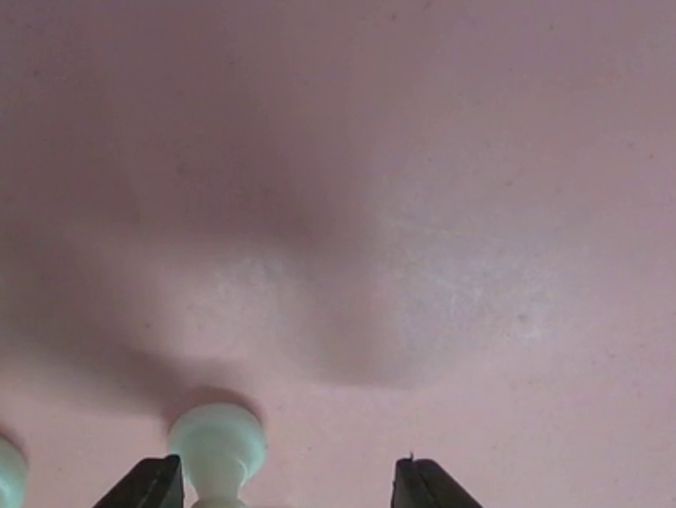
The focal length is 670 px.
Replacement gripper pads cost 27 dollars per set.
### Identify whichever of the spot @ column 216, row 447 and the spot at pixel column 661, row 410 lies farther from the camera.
spot at pixel column 661, row 410

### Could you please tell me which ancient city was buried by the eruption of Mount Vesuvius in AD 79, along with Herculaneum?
Pompeii

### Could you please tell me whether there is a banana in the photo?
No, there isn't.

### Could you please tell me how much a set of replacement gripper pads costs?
27 dollars

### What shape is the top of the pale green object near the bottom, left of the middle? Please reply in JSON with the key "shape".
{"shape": "rounded"}

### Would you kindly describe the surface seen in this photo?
A plain pinkish surface with small specks

